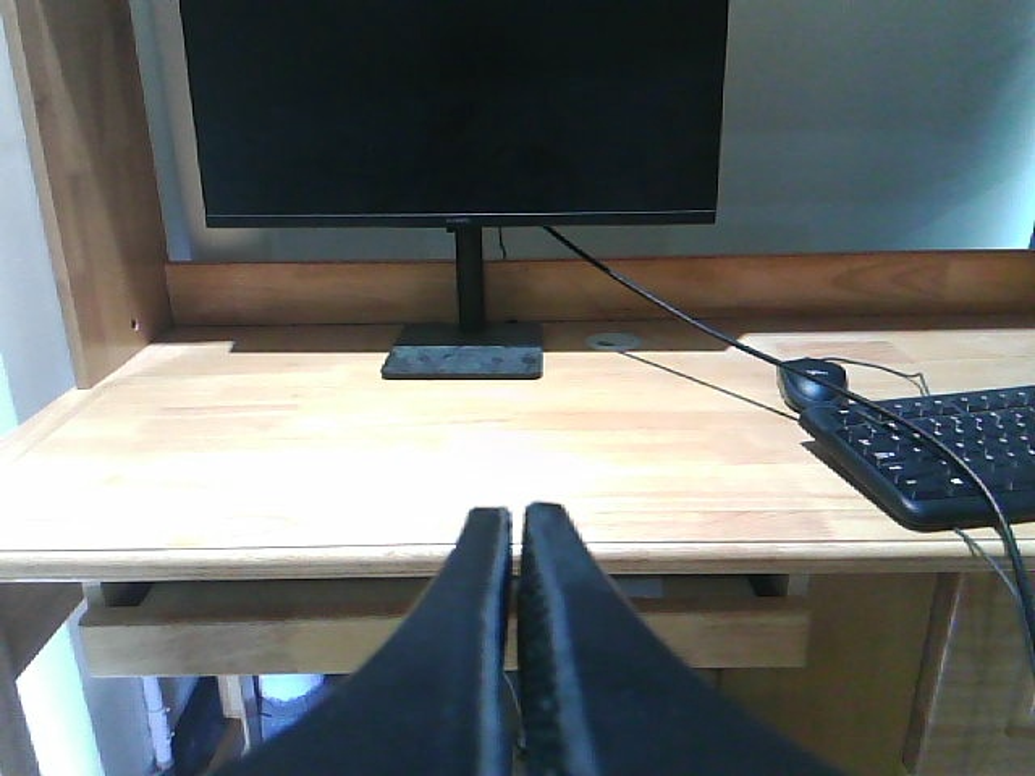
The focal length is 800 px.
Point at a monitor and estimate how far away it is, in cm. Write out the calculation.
Location: (453, 105)
Edges: (202, 189), (717, 189)
Apparent span = 717 - 202 = 515 px
Actual span ≈ 52.2 cm
Depth = focal length * actual span / apparent span = 800 * 52.2 / 515 = 81.1 cm
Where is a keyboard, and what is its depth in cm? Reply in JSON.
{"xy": [1006, 445], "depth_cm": 61.0}
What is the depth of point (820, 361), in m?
0.771
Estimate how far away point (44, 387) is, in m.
0.843
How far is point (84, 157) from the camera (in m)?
0.804
